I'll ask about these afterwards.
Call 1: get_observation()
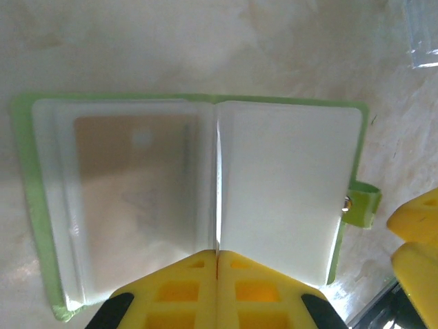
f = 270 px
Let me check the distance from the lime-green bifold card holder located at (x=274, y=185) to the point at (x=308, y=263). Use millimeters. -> 51
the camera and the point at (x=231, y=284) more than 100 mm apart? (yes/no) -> no
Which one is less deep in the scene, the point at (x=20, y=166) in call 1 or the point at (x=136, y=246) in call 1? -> point at (x=20, y=166) in call 1
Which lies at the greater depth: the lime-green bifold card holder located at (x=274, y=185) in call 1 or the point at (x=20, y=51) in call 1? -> lime-green bifold card holder located at (x=274, y=185) in call 1
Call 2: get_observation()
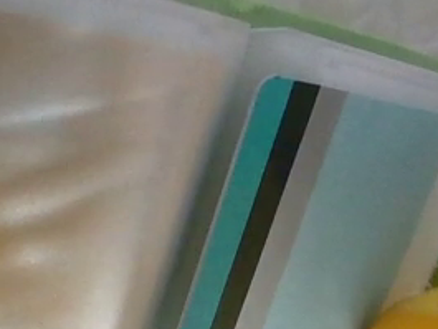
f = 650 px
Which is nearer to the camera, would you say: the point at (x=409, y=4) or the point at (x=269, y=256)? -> point at (x=269, y=256)
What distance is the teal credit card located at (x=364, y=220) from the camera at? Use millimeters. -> 116
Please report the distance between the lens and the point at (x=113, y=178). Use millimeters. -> 92
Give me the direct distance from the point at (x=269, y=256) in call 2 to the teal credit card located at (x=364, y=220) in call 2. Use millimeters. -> 22
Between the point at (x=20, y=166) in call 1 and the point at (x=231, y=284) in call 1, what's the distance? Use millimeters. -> 93
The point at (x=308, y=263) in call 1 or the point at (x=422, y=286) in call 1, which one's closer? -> point at (x=422, y=286) in call 1
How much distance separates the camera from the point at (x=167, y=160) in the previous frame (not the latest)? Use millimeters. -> 139
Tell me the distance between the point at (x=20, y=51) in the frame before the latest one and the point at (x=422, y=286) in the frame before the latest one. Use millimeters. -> 170
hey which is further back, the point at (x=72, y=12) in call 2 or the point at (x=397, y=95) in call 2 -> point at (x=397, y=95) in call 2
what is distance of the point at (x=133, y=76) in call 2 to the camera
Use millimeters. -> 88
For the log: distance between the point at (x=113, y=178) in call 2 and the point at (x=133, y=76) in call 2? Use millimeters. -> 15
